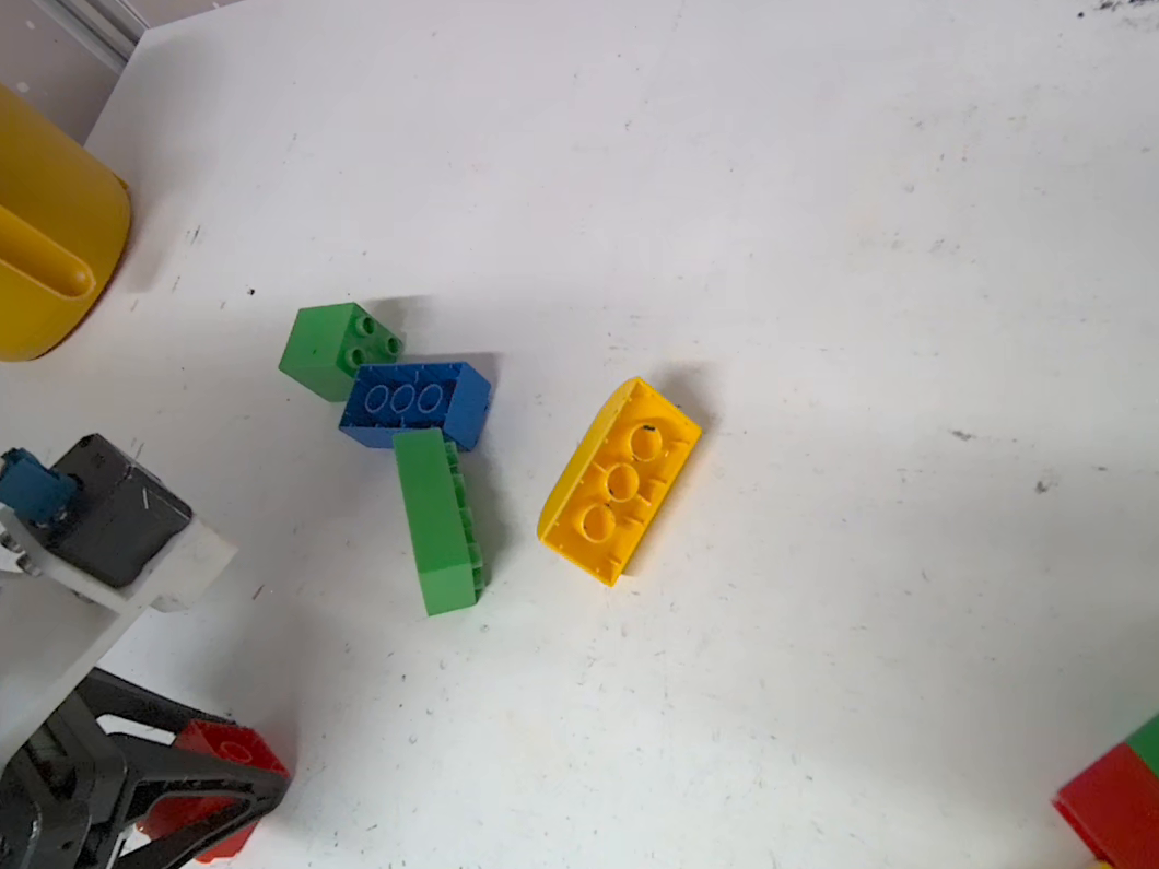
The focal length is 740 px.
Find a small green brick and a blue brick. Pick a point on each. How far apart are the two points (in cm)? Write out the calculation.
Small green brick: at (341, 340), depth ≈ 34.2 cm
Blue brick: at (436, 395), depth ≈ 32.5 cm
Difference across the image ≈ 5.6 cm
Depth difference = 34.2 - 32.5 = 1.7 cm
Distance = √(difference across the image² + depth difference²) = √(5.6² + 1.7²) = 5.9 cm
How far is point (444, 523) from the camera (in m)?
0.282
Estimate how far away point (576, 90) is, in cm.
38.3
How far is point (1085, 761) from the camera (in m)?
0.200
